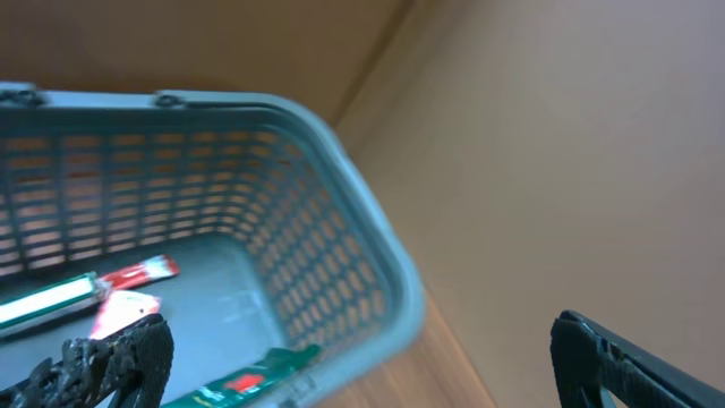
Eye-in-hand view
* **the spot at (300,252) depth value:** 47 cm
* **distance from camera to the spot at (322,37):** 56 cm
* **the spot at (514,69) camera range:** 57 cm
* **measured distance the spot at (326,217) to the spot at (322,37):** 30 cm
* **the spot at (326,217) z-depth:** 44 cm
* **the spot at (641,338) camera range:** 49 cm
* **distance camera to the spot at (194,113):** 36 cm
